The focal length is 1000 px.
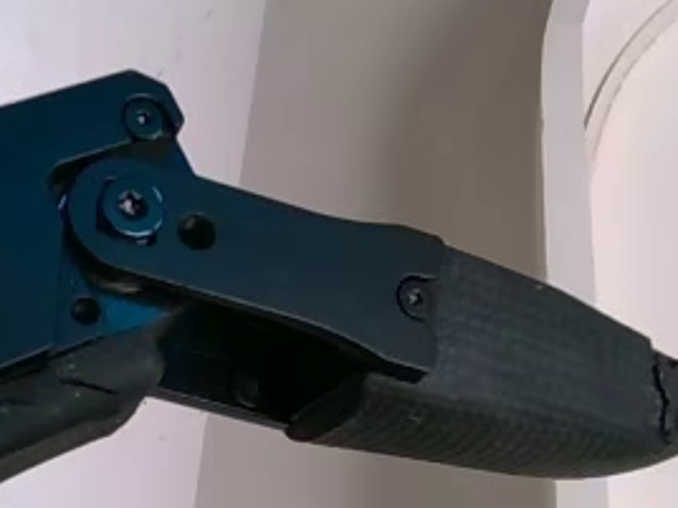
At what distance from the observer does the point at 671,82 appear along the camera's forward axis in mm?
1148

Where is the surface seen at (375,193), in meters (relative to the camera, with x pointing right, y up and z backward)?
(0.032, 0.056, -0.982)

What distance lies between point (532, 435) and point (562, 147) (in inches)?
33.24

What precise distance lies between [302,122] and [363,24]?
13.5 cm

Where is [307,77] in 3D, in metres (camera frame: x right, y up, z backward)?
(-0.034, 0.168, -0.998)

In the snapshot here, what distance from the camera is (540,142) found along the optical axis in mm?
945

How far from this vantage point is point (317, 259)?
0.093 meters

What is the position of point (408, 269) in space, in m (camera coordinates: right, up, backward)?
(0.006, -0.002, -0.096)

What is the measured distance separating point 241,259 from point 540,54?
1.026 m

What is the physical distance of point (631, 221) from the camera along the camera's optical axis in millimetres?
1067

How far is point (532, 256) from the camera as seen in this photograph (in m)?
0.969

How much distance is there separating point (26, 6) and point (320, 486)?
485 millimetres

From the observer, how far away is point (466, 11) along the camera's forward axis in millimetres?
1080

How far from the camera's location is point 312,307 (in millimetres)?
90

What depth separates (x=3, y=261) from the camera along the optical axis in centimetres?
8.1

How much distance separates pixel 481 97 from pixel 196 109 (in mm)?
396

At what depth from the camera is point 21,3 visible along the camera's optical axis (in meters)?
0.455

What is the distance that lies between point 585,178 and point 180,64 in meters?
0.379
